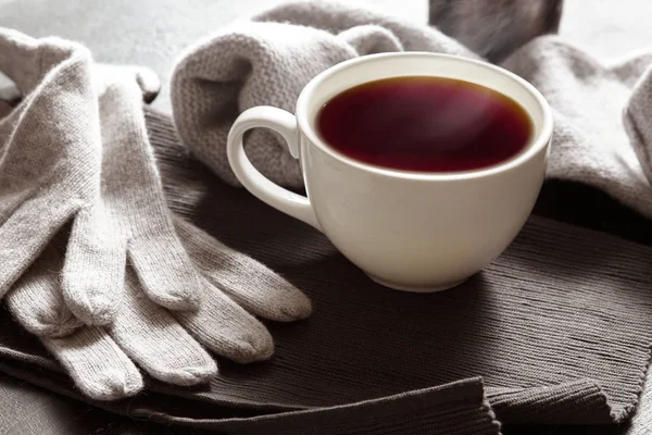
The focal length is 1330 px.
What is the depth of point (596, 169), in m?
0.571
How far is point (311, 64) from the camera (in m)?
0.582
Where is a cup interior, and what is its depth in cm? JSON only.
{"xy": [423, 67], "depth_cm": 53.5}
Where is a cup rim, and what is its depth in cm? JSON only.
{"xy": [424, 175], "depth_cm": 47.1}
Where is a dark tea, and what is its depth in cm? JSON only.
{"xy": [424, 124], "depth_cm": 51.7}
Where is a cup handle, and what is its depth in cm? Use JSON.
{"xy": [259, 178], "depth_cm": 54.7}
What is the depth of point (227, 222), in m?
0.570
